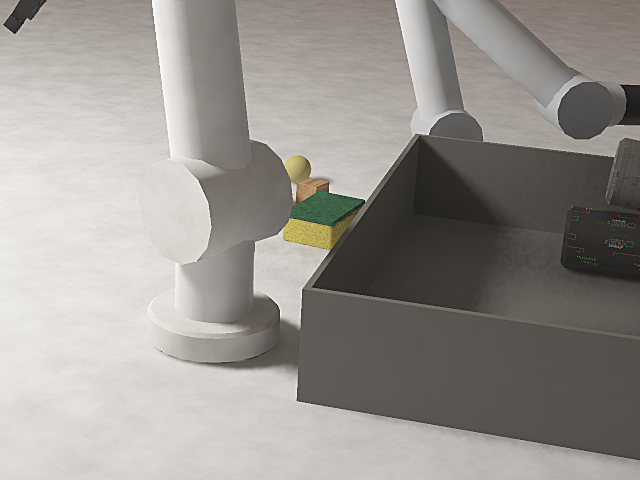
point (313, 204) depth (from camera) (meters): 1.61
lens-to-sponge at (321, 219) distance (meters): 1.56
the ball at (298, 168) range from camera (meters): 1.80
